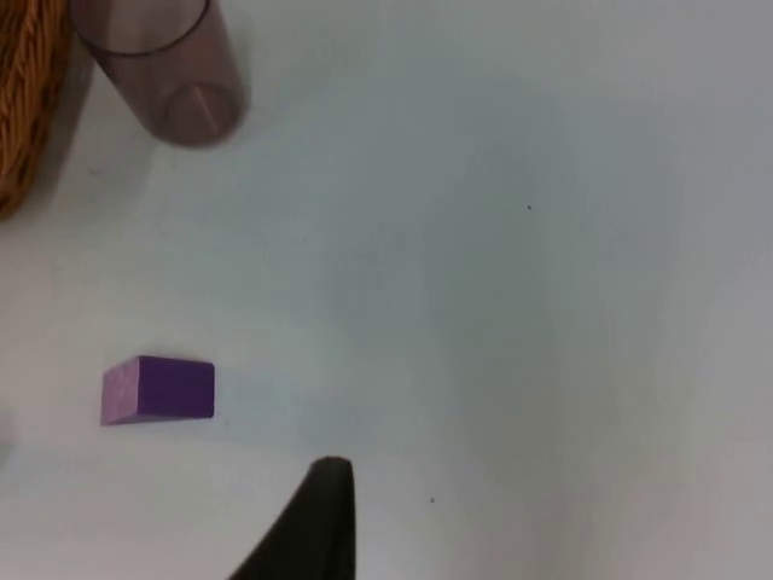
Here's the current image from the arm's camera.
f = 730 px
**Quick one: is the block under 1 centimetre wide? True or false?**
false

